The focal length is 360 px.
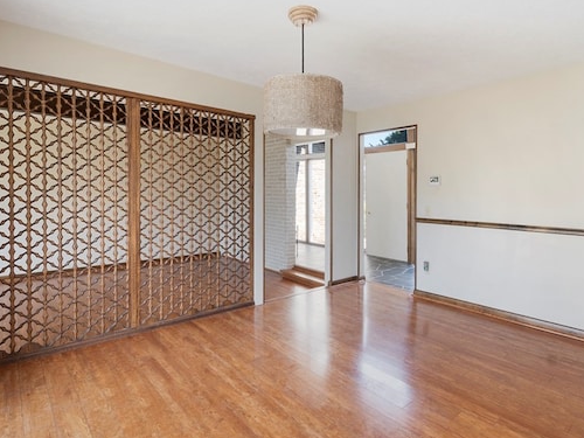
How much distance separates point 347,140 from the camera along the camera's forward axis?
5.09 metres

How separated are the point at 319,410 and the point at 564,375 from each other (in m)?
1.84

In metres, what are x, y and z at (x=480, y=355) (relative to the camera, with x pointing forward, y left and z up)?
(2.89, -1.50, -1.08)

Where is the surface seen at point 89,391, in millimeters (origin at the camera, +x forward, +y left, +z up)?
(2313, 1283, -1092)

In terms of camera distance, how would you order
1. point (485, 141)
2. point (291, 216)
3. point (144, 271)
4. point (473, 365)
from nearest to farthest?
point (473, 365) < point (485, 141) < point (144, 271) < point (291, 216)

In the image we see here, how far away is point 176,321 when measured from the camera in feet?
11.5

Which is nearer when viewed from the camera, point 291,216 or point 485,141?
point 485,141

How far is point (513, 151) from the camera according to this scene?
365 cm

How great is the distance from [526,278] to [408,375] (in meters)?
1.92

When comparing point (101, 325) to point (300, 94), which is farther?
point (101, 325)

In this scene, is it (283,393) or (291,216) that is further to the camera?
(291,216)

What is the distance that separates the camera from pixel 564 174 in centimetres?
333

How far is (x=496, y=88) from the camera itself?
373cm

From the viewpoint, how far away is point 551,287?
11.3ft

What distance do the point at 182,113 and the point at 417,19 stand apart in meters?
2.18

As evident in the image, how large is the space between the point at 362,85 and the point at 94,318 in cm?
364

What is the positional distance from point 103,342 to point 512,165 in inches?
165

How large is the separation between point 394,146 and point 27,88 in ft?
17.6

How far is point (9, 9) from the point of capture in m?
2.40

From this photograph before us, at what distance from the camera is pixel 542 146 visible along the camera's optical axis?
3445 mm

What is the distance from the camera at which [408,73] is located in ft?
11.5

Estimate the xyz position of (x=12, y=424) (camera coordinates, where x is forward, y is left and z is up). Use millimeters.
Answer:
(1988, 1518, -1113)

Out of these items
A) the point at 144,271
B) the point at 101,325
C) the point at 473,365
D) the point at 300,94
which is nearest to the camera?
the point at 300,94
